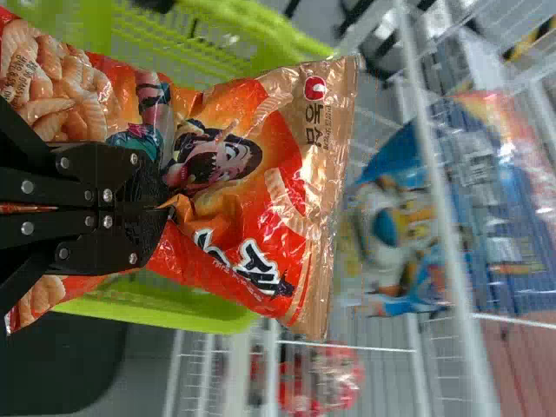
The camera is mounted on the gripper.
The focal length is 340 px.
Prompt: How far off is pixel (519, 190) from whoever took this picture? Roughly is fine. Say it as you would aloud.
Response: Thirty-eight centimetres

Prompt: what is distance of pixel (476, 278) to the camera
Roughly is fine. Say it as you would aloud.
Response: Thirty-seven centimetres

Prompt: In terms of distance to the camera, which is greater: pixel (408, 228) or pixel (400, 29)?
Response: Pixel (408, 228)

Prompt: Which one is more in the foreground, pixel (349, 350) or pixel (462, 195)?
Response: Pixel (462, 195)

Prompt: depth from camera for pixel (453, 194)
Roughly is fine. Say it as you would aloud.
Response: Forty centimetres

